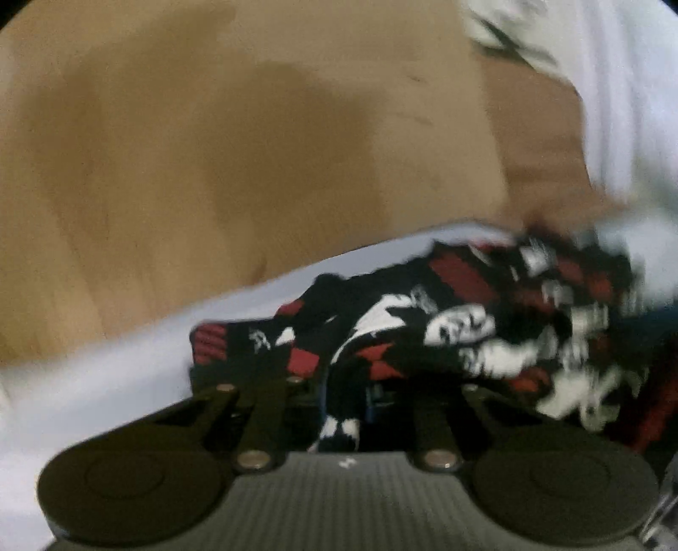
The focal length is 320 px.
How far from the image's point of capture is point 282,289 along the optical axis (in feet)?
1.03

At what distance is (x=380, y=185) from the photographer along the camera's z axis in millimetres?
337

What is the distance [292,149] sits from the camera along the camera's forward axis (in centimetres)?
28.6

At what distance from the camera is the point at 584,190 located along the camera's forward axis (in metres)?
0.40

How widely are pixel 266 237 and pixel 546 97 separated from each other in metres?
0.47

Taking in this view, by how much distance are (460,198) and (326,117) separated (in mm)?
193

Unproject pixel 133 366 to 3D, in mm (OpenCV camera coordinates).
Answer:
(-190, 66, 232)

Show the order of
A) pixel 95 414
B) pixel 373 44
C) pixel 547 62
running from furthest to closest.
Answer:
pixel 547 62
pixel 373 44
pixel 95 414

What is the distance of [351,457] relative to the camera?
6.1cm

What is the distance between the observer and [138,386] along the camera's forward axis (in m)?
0.21

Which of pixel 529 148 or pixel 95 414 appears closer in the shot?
pixel 95 414

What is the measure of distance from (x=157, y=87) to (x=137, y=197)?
107 millimetres

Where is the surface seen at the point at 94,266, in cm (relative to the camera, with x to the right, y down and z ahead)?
(-26.1, -2.8, 25.2)

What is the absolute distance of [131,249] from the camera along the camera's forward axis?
26.5 cm

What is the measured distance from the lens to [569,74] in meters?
0.36

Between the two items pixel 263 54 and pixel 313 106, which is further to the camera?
pixel 313 106

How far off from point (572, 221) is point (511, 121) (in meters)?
0.16
